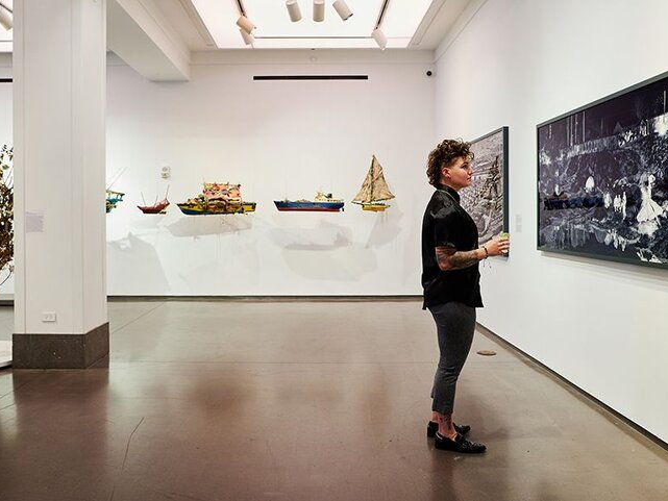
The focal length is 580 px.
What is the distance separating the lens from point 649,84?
3.31 metres

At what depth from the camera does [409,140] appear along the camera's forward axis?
9.22 metres

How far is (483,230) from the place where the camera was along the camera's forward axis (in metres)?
6.45

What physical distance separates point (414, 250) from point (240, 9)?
14.4ft

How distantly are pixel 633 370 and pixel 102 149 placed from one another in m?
4.56

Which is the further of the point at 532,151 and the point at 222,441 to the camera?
the point at 532,151

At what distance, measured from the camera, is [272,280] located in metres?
9.12

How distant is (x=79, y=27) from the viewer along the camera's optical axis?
4.70 m

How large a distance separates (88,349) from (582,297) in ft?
12.9

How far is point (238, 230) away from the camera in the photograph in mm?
9109

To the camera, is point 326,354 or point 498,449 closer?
point 498,449

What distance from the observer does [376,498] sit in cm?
257

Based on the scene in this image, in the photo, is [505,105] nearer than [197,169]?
Yes

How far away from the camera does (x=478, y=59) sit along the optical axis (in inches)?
264

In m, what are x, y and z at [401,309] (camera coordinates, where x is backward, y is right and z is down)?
(-8.21, 0.95, 0.84)

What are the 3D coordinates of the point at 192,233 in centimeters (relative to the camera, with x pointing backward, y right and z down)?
(-910, -226, -27)

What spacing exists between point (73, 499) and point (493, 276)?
4.88 meters

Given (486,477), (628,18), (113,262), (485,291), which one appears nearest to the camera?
(486,477)

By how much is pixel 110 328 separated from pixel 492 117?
4.88 m

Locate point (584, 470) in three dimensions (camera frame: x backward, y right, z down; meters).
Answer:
(-2.92, 1.23, 1.09)

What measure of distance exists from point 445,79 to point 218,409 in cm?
630

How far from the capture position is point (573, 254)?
13.9 feet

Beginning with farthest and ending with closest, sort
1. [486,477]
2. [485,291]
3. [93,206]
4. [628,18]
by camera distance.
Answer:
[485,291], [93,206], [628,18], [486,477]
